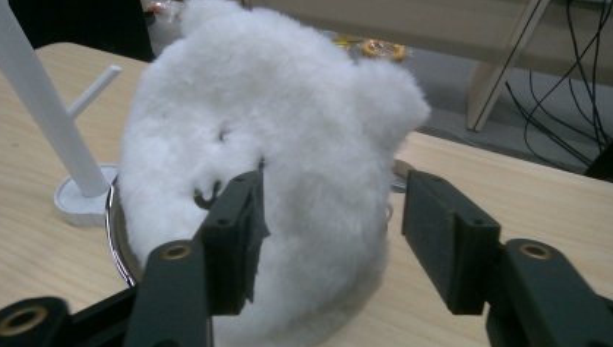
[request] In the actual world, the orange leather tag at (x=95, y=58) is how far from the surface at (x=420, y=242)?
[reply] I don't see an orange leather tag.
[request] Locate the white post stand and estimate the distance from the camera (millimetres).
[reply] (x=31, y=107), 200 mm
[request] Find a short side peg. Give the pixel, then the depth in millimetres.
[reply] (x=94, y=88), 216 mm
